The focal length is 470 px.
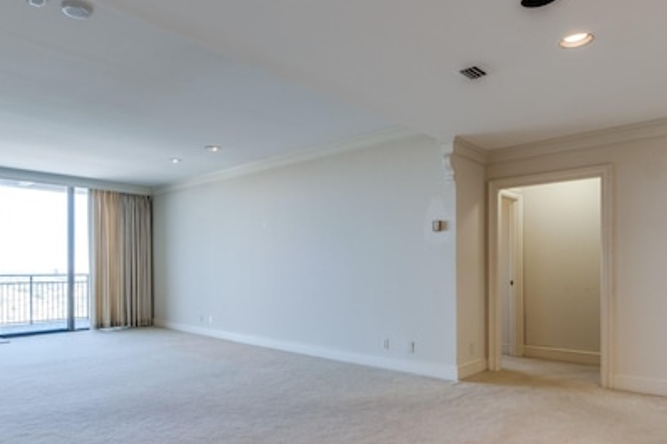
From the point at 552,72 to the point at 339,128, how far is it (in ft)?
7.18

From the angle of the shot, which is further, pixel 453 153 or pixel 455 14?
pixel 453 153

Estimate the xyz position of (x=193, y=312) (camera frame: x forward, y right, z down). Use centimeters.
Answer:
(743, -232, 150)

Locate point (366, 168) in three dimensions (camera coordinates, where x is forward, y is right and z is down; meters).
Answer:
(5.43, 0.34, -0.57)

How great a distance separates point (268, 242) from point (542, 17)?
4466mm

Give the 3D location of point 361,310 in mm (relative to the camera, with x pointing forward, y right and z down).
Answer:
(5301, 293, 1022)

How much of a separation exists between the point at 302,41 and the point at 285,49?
0.12m

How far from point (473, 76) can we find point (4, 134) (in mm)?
4713

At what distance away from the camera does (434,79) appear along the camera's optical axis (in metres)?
3.25

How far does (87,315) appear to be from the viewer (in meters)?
7.98

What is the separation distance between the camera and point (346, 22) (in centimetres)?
243

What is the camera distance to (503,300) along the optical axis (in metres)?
6.23

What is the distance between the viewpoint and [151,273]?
327 inches

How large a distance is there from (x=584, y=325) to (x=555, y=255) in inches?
35.4

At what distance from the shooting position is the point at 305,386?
4226 mm

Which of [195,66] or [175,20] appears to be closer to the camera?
[175,20]

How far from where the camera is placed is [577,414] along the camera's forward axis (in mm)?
3585

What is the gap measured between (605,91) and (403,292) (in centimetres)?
245

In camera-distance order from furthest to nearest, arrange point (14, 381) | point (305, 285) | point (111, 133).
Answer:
point (305, 285)
point (111, 133)
point (14, 381)

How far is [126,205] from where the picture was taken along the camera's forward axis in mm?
8084

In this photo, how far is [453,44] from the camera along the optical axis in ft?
9.01

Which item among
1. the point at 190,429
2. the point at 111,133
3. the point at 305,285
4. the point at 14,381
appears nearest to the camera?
the point at 190,429

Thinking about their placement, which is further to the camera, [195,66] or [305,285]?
[305,285]
